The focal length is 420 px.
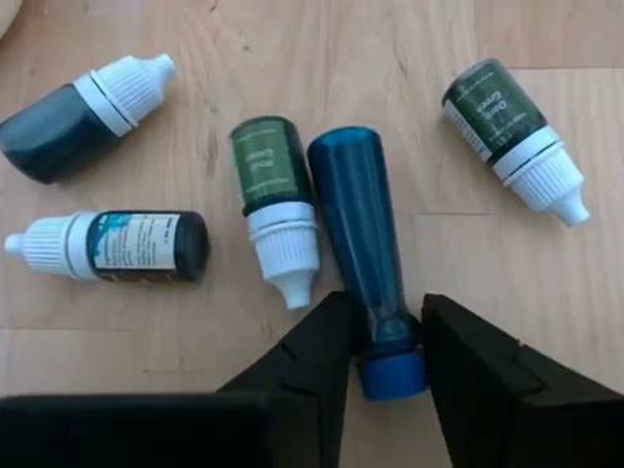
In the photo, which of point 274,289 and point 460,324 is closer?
point 460,324

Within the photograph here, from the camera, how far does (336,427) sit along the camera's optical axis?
7.8cm

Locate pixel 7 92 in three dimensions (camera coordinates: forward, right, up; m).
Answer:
(0.134, -0.093, 0.043)

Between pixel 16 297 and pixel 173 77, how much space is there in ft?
0.25

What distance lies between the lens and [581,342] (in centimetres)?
10.4

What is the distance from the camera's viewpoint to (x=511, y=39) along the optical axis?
0.13m

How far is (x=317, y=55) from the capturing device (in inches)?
5.11

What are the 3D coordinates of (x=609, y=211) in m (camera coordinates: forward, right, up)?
(0.111, 0.084, 0.006)

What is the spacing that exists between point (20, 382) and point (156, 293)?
0.04 metres

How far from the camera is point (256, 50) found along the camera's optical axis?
0.13 metres

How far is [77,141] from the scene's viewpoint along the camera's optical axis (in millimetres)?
116

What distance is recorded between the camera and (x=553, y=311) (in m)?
0.11

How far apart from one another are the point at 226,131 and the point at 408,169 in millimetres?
55

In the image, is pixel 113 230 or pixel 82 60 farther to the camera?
pixel 82 60

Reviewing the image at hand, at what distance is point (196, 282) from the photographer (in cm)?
11.6

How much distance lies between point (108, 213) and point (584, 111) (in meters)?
0.14
